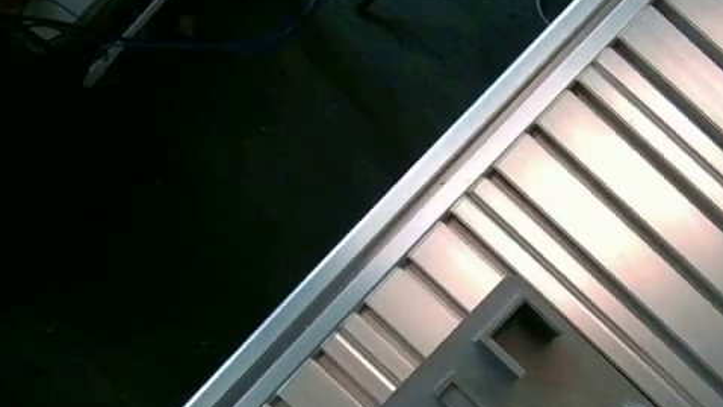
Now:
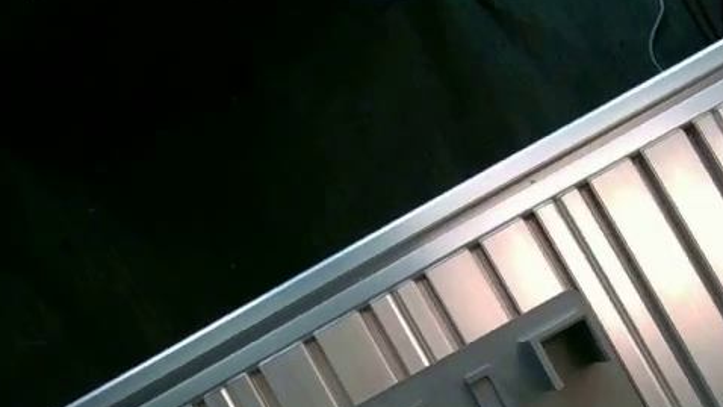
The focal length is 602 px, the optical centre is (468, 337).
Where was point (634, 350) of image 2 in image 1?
[587, 315]
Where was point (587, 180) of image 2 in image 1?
[493, 166]
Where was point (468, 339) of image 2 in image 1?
[425, 353]
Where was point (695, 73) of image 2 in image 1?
[566, 31]
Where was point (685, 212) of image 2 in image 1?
[597, 168]
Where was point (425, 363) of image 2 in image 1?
[392, 389]
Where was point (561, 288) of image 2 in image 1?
[500, 277]
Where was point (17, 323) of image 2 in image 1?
out of view
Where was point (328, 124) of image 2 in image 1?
[254, 178]
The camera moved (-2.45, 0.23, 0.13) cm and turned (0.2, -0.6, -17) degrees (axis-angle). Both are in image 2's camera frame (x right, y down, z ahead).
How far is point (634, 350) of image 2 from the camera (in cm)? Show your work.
Match in image 1: (587, 315)
Lens distortion: small
With the camera's turn undone = (587, 315) rotated by (-0.2, 0.6, 17) degrees = (594, 354)
Disparity in x = 594 - 634 = -40 px
Pixels from centre = 594 - 468 = 126 px
Depth = (focal length × move right - pixels from centre × move ahead) / disparity = (602 × (-2.45) - 126 × 0.13) / (-40) = (-1474.9 - 16.38) / (-40) = -1491.28 / (-40) = 37.3 cm
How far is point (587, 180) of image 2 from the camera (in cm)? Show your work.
Match in image 1: (493, 166)
Lens distortion: small
With the camera's turn undone = (493, 166) rotated by (-0.2, 0.6, 17) degrees = (548, 184)
Disparity in x = 548 - 587 = -39 px
Pixels from centre = 548 - 468 = 80 px
Depth = (focal length × move right - pixels from centre × move ahead) / disparity = (602 × (-2.45) - 80 × 0.13) / (-39) = (-1474.9 - 10.4) / (-39) = -1485.3 / (-39) = 38.1 cm
